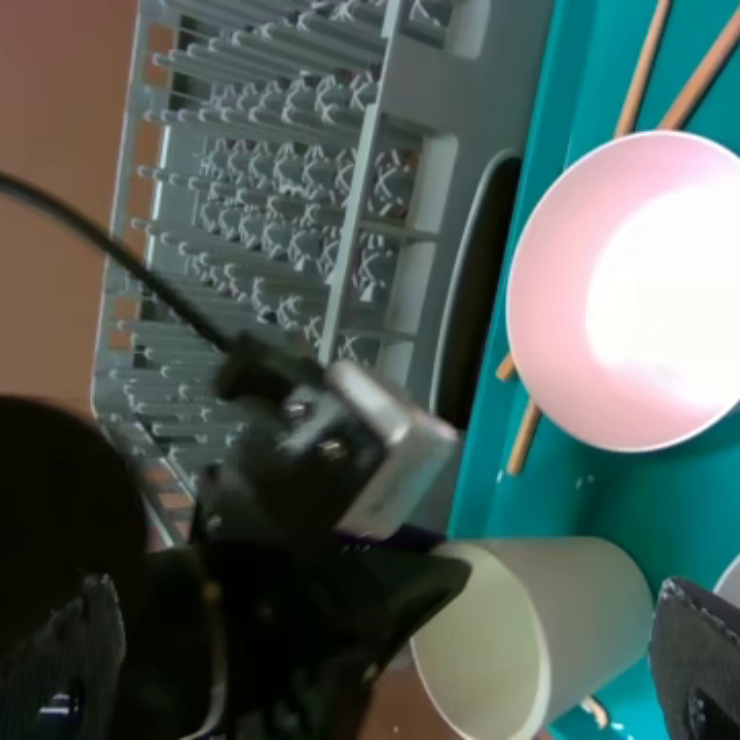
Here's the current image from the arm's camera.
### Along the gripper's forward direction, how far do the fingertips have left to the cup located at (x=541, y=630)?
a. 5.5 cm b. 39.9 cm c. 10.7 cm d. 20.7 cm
c. 10.7 cm

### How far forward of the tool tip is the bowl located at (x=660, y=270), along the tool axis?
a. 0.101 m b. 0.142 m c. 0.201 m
c. 0.201 m

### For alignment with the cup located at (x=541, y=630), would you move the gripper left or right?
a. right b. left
a. right

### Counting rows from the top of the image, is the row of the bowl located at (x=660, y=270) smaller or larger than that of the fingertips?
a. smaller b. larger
a. smaller

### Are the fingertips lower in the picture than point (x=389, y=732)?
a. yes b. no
b. no

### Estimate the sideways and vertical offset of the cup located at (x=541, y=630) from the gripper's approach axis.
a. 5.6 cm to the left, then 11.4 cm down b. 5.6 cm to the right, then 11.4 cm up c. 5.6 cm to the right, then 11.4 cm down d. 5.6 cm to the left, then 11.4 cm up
c. 5.6 cm to the right, then 11.4 cm down

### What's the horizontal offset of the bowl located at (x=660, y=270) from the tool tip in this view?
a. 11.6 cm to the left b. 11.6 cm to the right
b. 11.6 cm to the right

